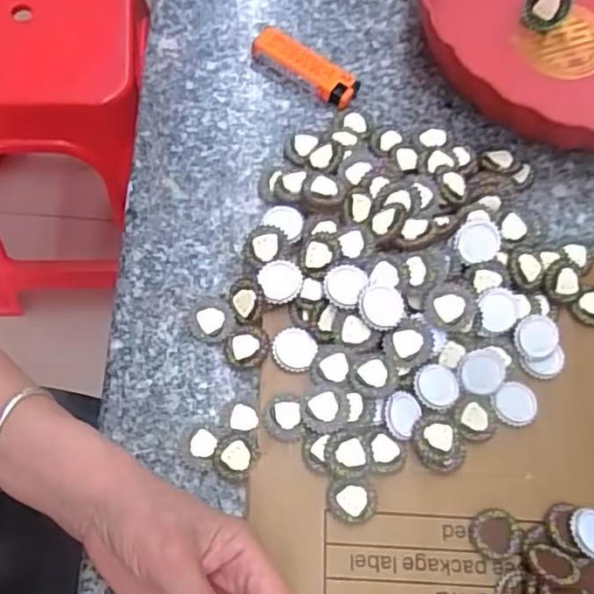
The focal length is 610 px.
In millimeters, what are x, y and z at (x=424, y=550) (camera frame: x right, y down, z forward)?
(72, 144, 336)

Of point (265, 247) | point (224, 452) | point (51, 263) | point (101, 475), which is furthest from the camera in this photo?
point (51, 263)

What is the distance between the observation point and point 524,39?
0.529 m

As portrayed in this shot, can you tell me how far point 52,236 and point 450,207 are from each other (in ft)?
3.331

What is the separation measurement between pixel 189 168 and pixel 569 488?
31.7 cm

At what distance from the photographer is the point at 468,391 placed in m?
0.378

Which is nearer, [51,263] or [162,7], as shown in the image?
[162,7]

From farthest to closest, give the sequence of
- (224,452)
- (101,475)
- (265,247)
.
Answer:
(265,247), (224,452), (101,475)

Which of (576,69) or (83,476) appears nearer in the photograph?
(83,476)

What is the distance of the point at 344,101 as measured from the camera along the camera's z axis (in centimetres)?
47.0

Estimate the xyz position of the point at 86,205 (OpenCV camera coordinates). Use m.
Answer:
(-0.426, -0.177, 1.237)

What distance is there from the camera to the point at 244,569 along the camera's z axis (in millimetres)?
270

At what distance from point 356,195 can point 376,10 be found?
0.187 meters

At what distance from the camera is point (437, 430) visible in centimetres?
35.3

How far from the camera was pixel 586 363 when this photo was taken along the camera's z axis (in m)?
0.403

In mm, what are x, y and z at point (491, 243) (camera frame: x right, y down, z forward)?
(116, -29, 404)

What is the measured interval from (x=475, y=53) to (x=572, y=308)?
0.223 meters

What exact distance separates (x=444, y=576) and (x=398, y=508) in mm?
44

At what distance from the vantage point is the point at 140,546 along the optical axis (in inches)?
10.04

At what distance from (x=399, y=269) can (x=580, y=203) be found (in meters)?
0.162

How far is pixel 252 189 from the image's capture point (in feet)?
1.423

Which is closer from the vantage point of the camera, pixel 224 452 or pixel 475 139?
pixel 224 452

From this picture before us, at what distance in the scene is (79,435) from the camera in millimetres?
305
